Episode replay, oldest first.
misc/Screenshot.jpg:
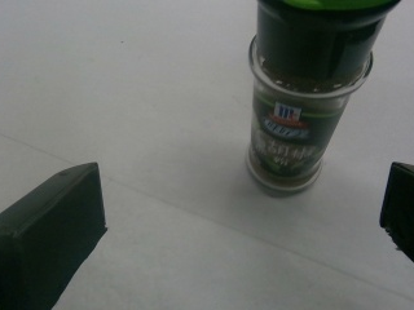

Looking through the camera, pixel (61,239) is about 6.9cm away.
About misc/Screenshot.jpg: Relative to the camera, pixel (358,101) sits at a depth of 18.7cm.
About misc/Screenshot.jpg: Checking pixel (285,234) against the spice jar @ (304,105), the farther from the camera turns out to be pixel (285,234).
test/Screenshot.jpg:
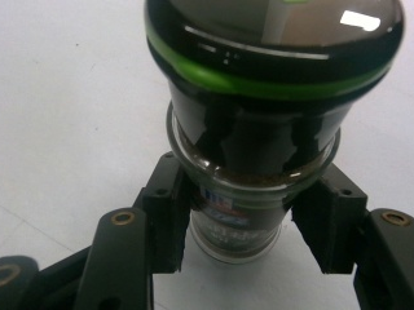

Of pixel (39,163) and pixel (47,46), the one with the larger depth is pixel (47,46).
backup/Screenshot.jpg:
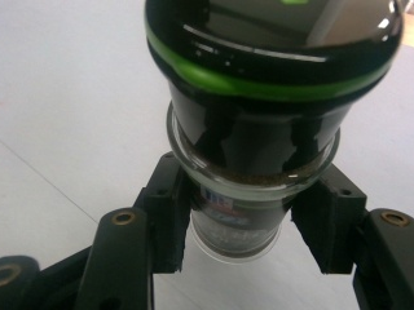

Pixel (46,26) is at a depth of 31.9cm.
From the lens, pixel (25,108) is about 24.8cm away.
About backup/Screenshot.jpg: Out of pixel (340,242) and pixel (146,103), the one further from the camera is pixel (146,103).
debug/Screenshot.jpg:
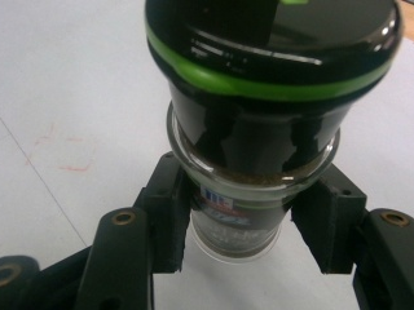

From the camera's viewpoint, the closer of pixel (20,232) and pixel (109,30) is pixel (20,232).
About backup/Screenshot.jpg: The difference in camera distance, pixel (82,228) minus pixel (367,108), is -4.5cm.
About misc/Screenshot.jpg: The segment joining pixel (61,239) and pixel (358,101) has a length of 19.0cm.
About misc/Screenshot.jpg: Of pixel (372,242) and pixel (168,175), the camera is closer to pixel (372,242).
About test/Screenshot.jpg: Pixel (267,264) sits 12.6cm from the camera.
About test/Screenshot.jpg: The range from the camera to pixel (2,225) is 13.8cm.
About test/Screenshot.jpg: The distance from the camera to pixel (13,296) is 4.7cm.
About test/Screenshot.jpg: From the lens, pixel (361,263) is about 6.6cm away.
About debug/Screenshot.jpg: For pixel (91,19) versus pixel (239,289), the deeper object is pixel (91,19).
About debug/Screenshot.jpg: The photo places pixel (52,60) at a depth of 24.1cm.
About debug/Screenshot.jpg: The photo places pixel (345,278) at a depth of 14.0cm.
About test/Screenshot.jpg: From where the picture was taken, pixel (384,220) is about 6.2cm away.
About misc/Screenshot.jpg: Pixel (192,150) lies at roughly 17.8cm from the camera.
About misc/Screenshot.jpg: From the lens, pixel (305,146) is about 11.6cm away.
